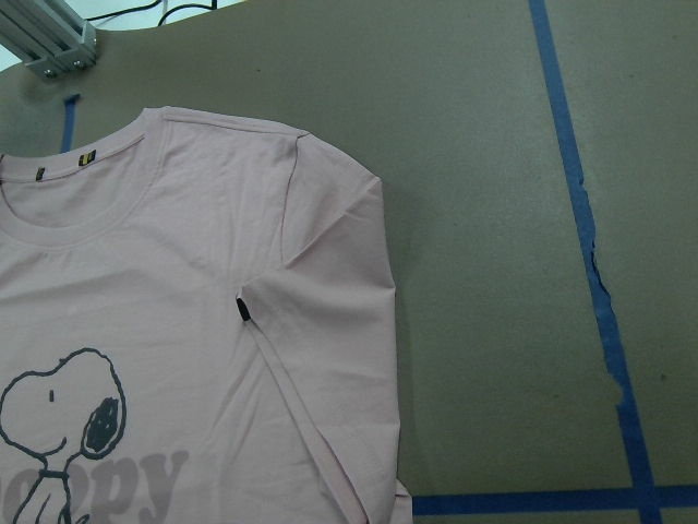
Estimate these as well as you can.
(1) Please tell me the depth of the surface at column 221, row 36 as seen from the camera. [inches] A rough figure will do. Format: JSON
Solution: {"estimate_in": 17}
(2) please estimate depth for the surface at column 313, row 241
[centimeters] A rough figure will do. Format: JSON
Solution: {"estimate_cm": 34}
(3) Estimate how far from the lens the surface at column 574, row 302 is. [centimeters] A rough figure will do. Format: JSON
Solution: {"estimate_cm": 29}
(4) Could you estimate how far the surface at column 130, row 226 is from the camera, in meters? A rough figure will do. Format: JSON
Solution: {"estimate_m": 0.40}
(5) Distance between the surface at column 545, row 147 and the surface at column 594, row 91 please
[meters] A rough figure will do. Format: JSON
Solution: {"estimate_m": 0.05}
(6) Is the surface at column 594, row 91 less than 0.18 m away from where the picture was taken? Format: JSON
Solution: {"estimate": false}
